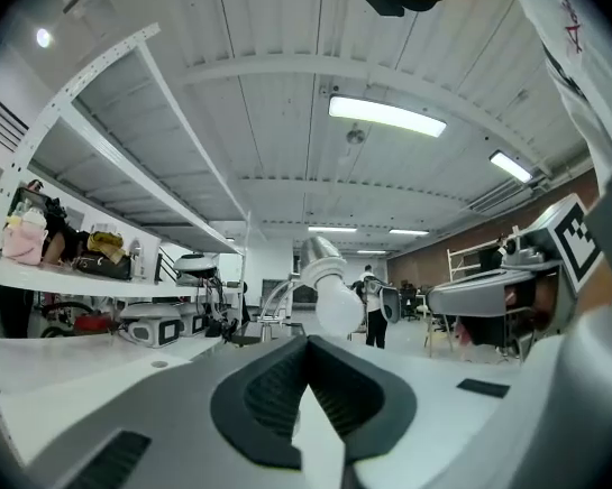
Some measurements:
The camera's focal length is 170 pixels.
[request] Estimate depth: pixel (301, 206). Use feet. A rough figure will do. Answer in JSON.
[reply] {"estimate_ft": 12}
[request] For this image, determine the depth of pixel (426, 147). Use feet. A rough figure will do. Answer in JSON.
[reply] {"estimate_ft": 6}
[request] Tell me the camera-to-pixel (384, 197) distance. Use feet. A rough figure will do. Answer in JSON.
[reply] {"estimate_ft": 10}
